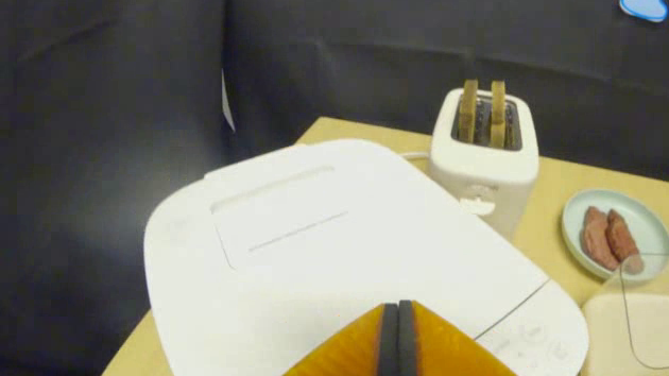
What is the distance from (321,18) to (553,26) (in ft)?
1.679

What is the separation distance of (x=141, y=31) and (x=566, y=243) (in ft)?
3.160

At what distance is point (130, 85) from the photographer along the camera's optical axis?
63.7 centimetres

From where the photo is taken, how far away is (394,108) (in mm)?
767

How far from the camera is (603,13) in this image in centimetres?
42.0

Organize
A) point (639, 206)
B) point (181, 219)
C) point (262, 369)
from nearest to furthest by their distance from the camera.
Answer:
1. point (262, 369)
2. point (181, 219)
3. point (639, 206)

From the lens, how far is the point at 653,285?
0.965ft

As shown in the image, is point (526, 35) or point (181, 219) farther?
point (526, 35)

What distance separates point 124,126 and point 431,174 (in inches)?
26.76

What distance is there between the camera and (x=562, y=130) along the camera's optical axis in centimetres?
62.9

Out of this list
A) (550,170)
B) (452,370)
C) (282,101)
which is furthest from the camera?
(282,101)

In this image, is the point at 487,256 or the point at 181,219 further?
the point at 181,219

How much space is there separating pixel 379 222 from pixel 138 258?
2.760ft

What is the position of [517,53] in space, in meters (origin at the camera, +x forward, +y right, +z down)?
(0.567, 0.368, -0.313)

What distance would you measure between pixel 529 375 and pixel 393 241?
0.134 m

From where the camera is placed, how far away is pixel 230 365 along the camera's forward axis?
0.162 meters

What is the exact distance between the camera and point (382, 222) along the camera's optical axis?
24.3 cm

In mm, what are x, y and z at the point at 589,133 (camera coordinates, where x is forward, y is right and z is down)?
(599, 576, -133)

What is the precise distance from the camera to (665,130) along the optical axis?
0.488 m

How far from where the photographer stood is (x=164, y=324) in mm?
179

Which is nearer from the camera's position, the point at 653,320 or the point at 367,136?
the point at 653,320

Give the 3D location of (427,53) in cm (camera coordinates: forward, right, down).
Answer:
(64.9, 19.1, -32.6)

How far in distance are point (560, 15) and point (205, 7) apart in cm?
81.3
